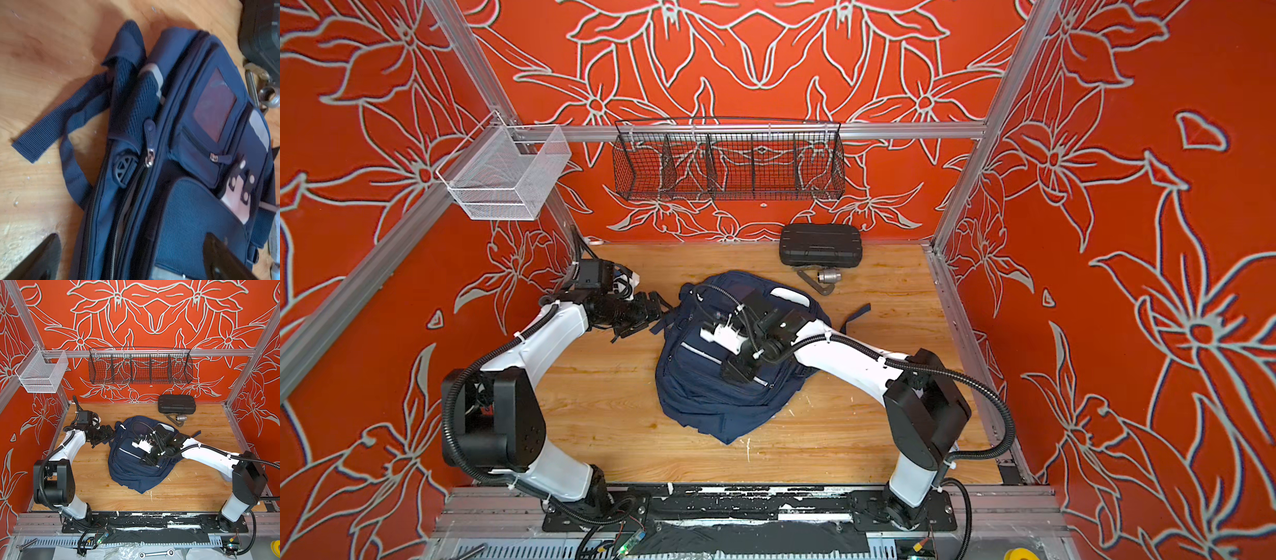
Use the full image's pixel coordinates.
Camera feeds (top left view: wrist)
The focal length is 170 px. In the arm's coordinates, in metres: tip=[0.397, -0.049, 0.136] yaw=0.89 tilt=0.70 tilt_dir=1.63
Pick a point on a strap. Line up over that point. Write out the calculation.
Strap: pixel (53, 131)
Spot straight below the gripper: (75, 193)
Gap right in the image: about -0.022 m
Gap up in the image: about 0.063 m
Image right, in the arm's axes = (cos(yaw), sin(yaw)) = (cos(0.89), sin(0.89)) = (0.629, 0.777)
Image up, in the arm's axes = (-sin(yaw), cos(yaw)) = (-0.777, 0.629)
Move = gap right * image right + gap up * image up = -0.022 * (0.629, 0.777) + 0.063 * (-0.777, 0.629) = (-0.063, 0.023) m
Goal = tip + move = (0.397, -0.049) + (-0.063, 0.023) = (0.334, -0.026) m
Distance to move = sqrt((-0.063)^2 + 0.023^2) = 0.067 m
Lined up before the move (within 0.02 m)? 0.067 >= 0.02, so no
